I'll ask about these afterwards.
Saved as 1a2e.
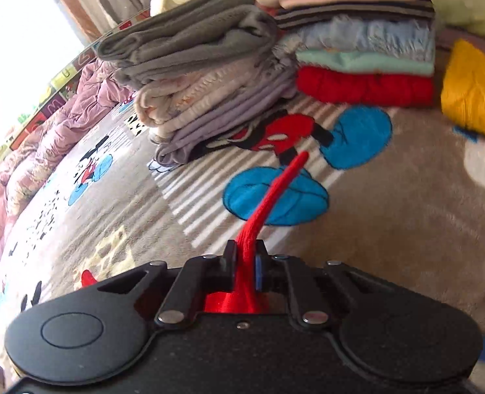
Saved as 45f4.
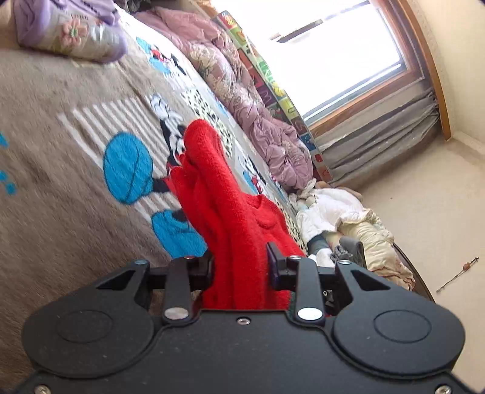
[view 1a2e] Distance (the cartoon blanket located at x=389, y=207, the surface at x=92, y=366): 21.8 cm
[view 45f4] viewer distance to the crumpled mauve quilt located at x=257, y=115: 143.3 cm
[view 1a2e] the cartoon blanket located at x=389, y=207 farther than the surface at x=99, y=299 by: 11.7 cm
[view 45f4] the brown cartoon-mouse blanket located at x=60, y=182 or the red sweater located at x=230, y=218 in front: the red sweater
